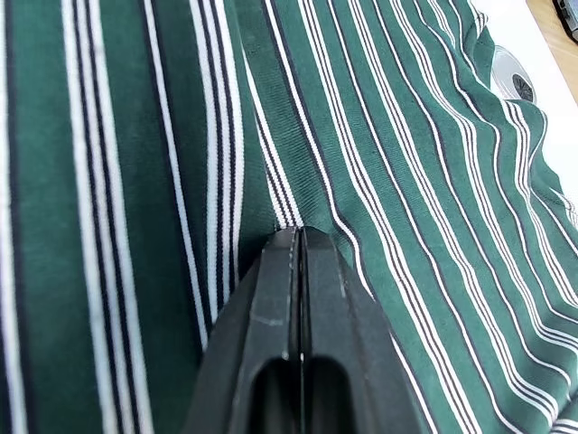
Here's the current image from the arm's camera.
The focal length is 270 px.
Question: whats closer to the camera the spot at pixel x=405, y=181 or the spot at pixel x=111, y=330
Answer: The spot at pixel x=111, y=330

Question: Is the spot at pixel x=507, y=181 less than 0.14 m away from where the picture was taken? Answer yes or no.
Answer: No

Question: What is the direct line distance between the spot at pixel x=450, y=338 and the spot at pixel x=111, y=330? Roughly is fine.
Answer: ~0.13 m

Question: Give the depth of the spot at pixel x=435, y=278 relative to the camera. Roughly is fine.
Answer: ~0.13 m

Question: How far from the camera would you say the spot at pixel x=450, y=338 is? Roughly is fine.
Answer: ~0.12 m

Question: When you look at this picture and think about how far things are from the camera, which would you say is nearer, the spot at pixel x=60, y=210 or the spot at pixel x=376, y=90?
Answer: The spot at pixel x=60, y=210

